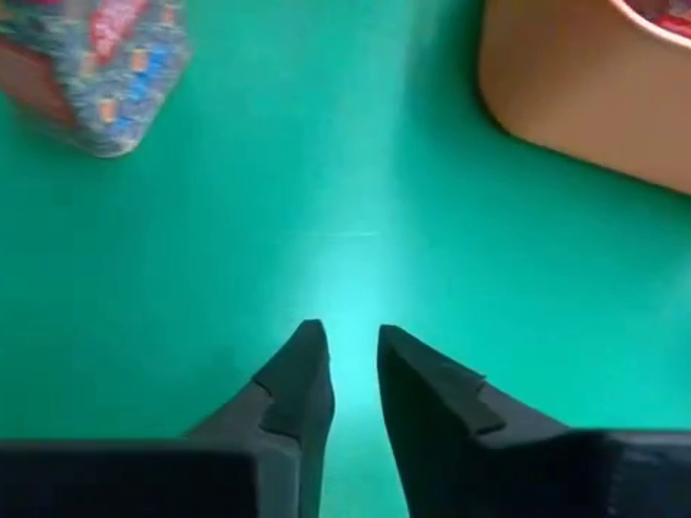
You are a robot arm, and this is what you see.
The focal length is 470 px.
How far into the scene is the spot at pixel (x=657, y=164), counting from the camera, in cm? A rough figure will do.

21

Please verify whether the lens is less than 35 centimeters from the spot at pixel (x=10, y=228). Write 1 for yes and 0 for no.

1

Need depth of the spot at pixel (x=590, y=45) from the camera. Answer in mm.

156

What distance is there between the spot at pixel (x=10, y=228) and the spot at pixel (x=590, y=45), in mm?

204

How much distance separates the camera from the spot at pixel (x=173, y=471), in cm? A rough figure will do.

3

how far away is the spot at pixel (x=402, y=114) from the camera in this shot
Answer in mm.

207

